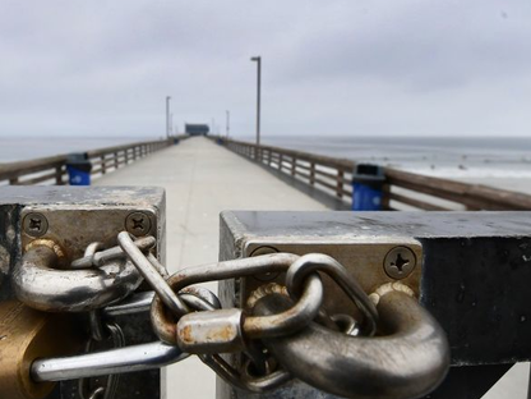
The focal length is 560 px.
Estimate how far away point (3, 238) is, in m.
0.23
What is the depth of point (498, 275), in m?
0.21
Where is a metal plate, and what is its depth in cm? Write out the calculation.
Pixel: (351, 258)
Edges: (244, 255), (423, 264)
Apparent size = sqrt((423 - 244)^2 + (264 - 255)^2) = 179 px
Real size ≈ 6.2 cm
Depth = focal length * real size / apparent size = 560 * 6.2 / 179 = 19.4 cm
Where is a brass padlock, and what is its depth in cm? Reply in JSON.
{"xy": [1, 358], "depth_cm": 17.3}
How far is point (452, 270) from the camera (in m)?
0.21
